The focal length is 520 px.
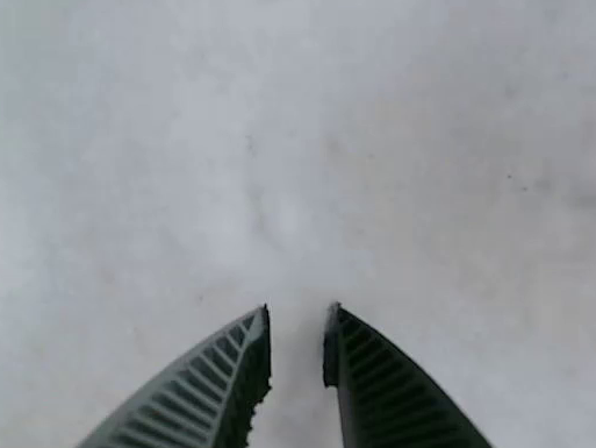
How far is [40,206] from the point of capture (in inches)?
7.31

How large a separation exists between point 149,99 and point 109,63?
20 millimetres

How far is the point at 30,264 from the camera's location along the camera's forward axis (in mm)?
188

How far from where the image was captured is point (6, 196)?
7.42 inches

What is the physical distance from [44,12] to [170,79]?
57 millimetres

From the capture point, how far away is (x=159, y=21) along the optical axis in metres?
0.17

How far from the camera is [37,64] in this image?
0.19 meters

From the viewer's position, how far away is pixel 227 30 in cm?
16.5

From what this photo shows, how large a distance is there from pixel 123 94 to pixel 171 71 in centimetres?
1.9

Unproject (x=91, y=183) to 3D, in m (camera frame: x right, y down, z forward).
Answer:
(-0.071, -0.014, 0.181)

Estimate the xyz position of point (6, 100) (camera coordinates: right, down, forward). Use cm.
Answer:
(-10.5, -4.4, 19.1)

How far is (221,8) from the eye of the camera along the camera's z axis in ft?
0.54

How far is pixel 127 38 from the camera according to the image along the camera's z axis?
17.8 cm

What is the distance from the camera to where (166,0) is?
17.3 cm

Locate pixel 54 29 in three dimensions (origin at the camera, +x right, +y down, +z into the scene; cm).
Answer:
(-8.6, -6.8, 18.6)

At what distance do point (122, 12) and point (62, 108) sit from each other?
0.04 m
